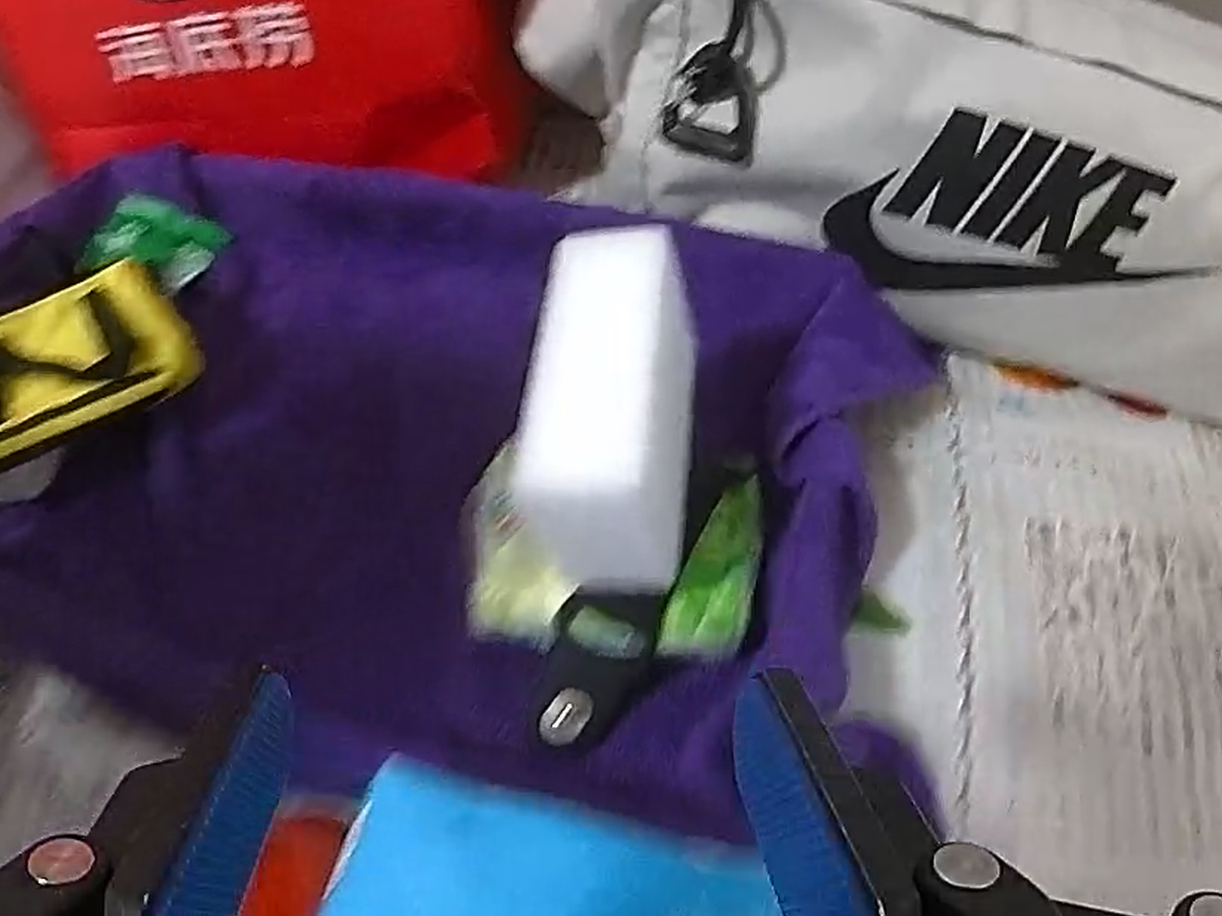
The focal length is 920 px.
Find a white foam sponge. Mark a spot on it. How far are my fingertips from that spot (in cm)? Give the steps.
Where the fingertips would meet: pixel (522, 702), depth ≈ 12.9 cm
White foam sponge: pixel (606, 414), depth ≈ 20.1 cm
Forward = object depth - fingertip depth = 20.1 - 12.9 = 7.2 cm
Right of the fingertips ≈ 1.9 cm
Down from the fingertips ≈ -4.4 cm
Straight-line distance = sqrt(forward^2 + right^2 + down^2) = sqrt(7.2^2 + 1.9^2 + (-4.4)^2) = 8.6 cm
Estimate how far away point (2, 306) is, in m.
0.315
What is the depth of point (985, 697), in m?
0.227
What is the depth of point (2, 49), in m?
0.341
